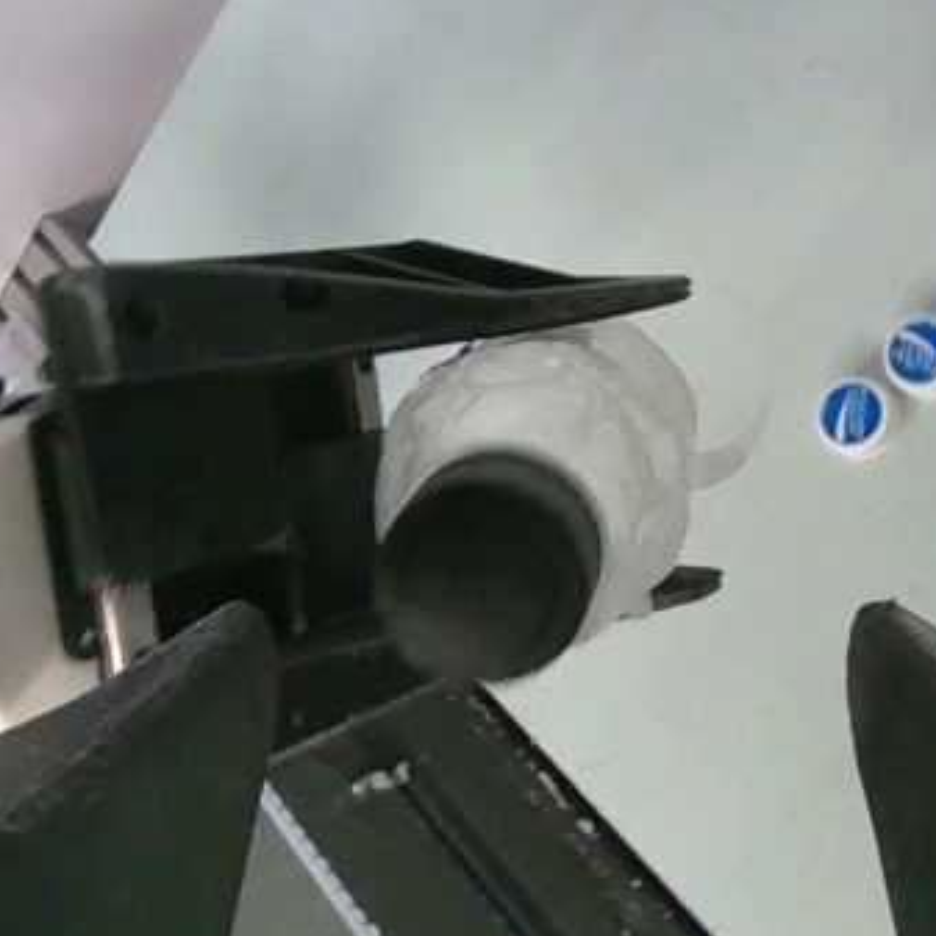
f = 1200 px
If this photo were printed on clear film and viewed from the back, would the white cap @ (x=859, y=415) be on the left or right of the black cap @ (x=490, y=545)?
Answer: left
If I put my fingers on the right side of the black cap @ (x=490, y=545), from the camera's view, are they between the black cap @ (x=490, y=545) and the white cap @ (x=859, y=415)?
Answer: yes
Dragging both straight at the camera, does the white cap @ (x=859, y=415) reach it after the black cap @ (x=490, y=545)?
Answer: yes
